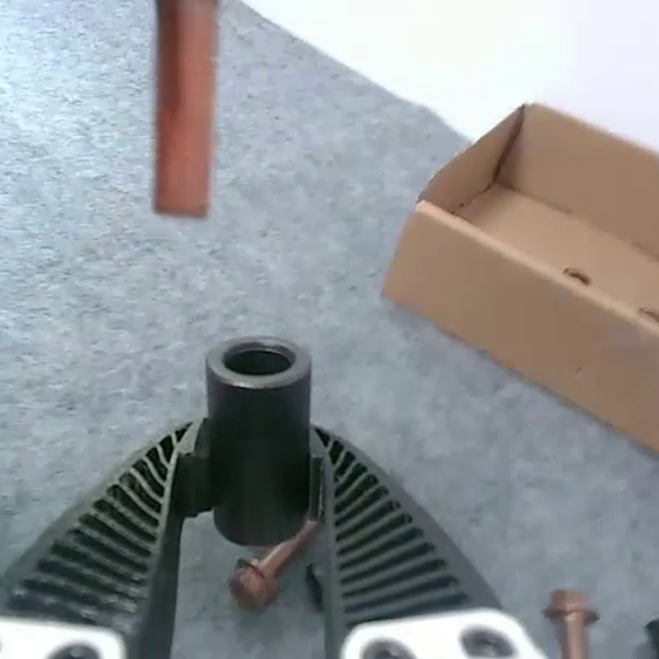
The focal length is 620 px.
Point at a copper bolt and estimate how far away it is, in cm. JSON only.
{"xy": [571, 614], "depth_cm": 25.3}
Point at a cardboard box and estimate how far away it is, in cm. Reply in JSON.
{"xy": [559, 246], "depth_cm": 44.4}
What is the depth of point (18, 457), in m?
0.27
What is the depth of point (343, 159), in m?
0.48
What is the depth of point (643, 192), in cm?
43.7
